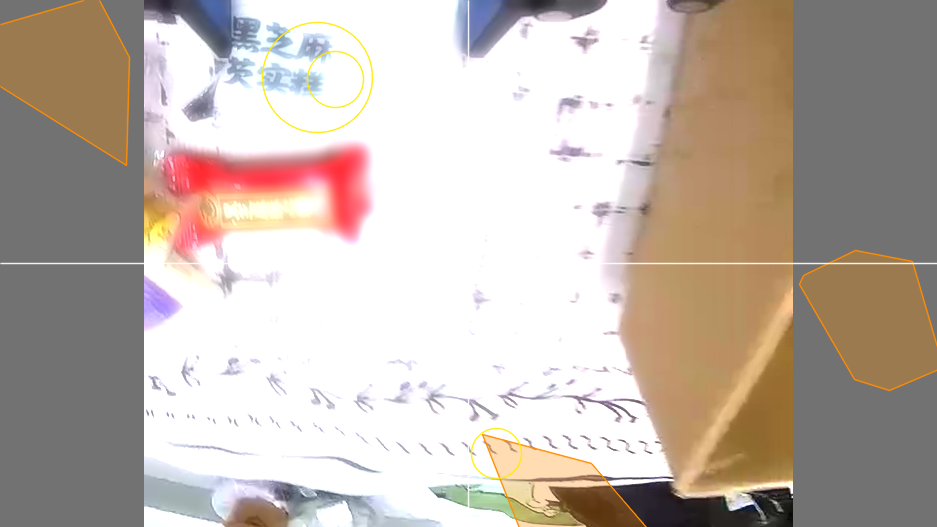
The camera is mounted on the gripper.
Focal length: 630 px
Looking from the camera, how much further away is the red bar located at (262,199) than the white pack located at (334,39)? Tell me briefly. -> Roughly 6.3cm farther from the camera.
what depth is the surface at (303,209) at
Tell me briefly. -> 19.1cm from the camera.
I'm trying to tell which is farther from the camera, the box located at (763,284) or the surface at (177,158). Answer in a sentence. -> The surface at (177,158) lies farther out.
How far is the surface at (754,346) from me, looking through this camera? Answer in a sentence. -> It's about 13.6cm away.
